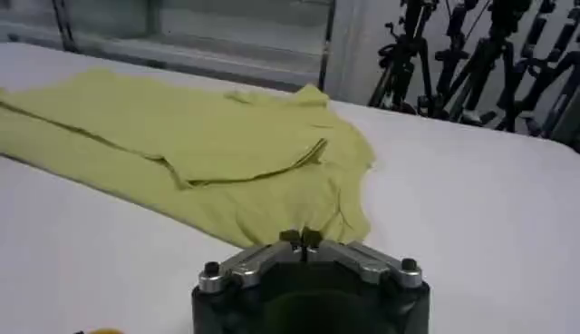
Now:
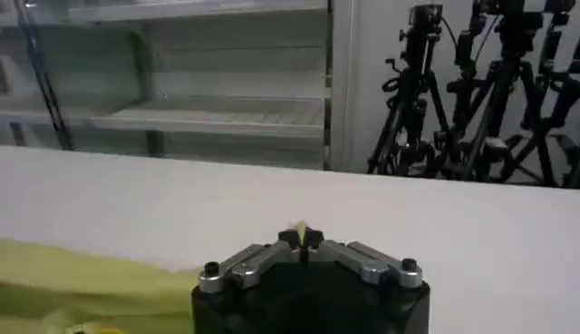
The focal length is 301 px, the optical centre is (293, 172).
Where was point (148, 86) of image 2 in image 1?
[154, 21]
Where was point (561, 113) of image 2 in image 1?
[533, 99]
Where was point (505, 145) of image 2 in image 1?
[479, 120]
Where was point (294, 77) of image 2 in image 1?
[298, 31]
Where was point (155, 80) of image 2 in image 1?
[162, 15]
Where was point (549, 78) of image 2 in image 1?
[529, 63]
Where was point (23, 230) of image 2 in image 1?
[62, 98]
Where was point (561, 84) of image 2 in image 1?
[539, 70]
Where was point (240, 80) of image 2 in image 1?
[246, 27]
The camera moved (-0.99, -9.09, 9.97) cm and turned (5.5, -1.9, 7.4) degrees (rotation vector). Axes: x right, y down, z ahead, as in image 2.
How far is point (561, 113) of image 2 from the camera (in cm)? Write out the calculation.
Match in image 1: (533, 99)
Lens distortion: small
With the camera's turn undone = (533, 99) rotated by (-5.5, 1.9, -7.4) degrees = (534, 97)
Disparity in x = 534 - 561 = -27 px
Pixels from centre = 534 - 293 = 241 px
Depth = (focal length * move right - pixels from centre * move ahead) / disparity = (301 * (-0.99) - 241 * 9.97) / (-27) = (-297.99 - 2402.77) / (-27) = -2700.76 / (-27) = 100.0 cm
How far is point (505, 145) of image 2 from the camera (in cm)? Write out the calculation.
Match in image 1: (479, 120)
Lens distortion: small
With the camera's turn undone = (479, 120) rotated by (-5.5, 1.9, -7.4) degrees = (483, 124)
Disparity in x = 483 - 505 = -22 px
Pixels from centre = 483 - 293 = 190 px
Depth = (focal length * move right - pixels from centre * move ahead) / disparity = (301 * (-0.99) - 190 * 9.97) / (-22) = (-297.99 - 1894.3) / (-22) = -2192.29 / (-22) = 99.6 cm
